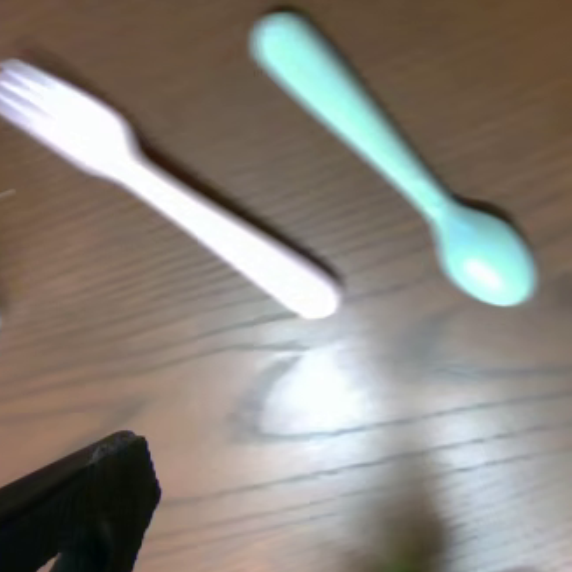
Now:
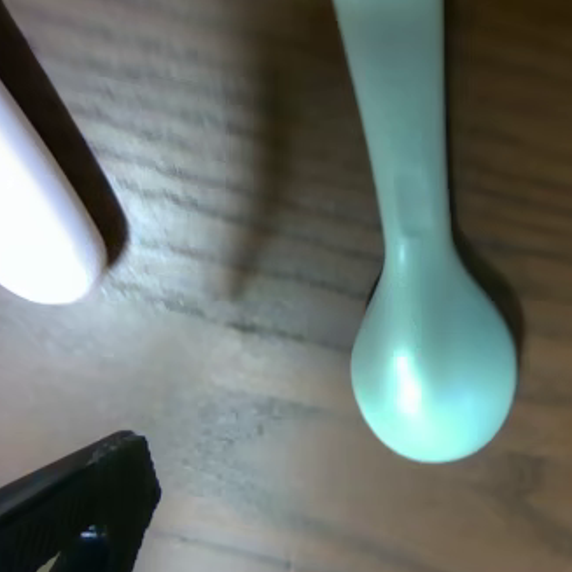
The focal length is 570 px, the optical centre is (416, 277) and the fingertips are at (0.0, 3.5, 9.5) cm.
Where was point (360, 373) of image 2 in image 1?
[456, 277]
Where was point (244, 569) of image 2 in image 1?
[479, 416]
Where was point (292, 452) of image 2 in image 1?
[459, 336]
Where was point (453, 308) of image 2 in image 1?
[471, 226]
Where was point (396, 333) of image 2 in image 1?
[456, 251]
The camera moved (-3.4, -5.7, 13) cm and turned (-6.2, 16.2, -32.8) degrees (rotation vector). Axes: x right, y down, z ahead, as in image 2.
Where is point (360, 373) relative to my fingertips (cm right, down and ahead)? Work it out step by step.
Match in image 1: (456, 277)
Lens distortion: small
Without the rotation = (456, 277) rotated by (6.2, -16.2, 32.8) degrees = (313, 194)
Shift in y = 194 - 373 = -179 px
Pixels from centre = 194 - 277 = -83 px
Depth = (focal length * move down - pixels from centre * move ahead) / shift = (570 * (-5.7) - (-83) * 13) / (-179) = (-3249 - (-1079)) / (-179) = -2170 / (-179) = 12.1 cm
Right of the camera = (x - centre x) * depth / focal length = (360 - 416) * 12.1 / 570 = -1.2 cm
Down from the camera = (y - centre y) * depth / focal length = (373 - 277) * 12.1 / 570 = 2.0 cm
Offset = (right, down, depth) - fingertips = (-1.2, 2.0, 12.1) - (0.0, 3.5, 9.5) = (-1.2, -1.5, 2.6) cm
Is that point where the fingertips would close? no
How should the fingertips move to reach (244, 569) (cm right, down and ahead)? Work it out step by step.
Match in image 1: (479, 416)
Lens distortion: small
Without the rotation = (479, 416) rotated by (6.2, -16.2, 32.8) degrees = (256, 324)
Shift in y = 324 - 569 = -245 px
Pixels from centre = 324 - 277 = 47 px
Depth = (focal length * move down - pixels from centre * move ahead) / shift = (570 * (-5.7) - 47 * 13) / (-245) = (-3249 - 611) / (-245) = -3860 / (-245) = 15.8 cm
Right of the camera = (x - centre x) * depth / focal length = (244 - 416) * 15.8 / 570 = -4.8 cm
Down from the camera = (y - centre y) * depth / focal length = (569 - 277) * 15.8 / 570 = 8.1 cm
Offset = (right, down, depth) - fingertips = (-4.8, 8.1, 15.8) - (0.0, 3.5, 9.5) = (-4.8, 4.6, 6.3) cm
Is that point where the fingertips would close? no
